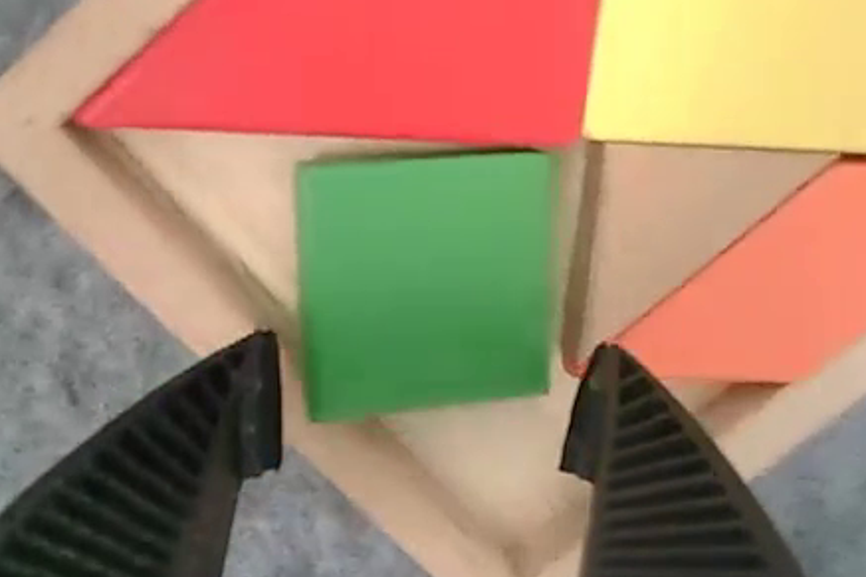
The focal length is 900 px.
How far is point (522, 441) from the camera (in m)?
0.153
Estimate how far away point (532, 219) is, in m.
0.135
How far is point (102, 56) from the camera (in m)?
0.125
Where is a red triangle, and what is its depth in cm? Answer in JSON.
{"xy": [419, 2], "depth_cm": 12.5}
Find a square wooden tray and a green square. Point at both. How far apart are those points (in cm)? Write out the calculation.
Square wooden tray: pixel (185, 213), depth ≈ 13.8 cm
Green square: pixel (423, 252), depth ≈ 13.5 cm
Offset in the image plane ≈ 3.7 cm
Depth offset = 13.8 − 13.5 = 0.3 cm
Straight-line distance = √(offset in the image plane² + depth offset²) = √(3.7² + 0.3²) = 3.7 cm
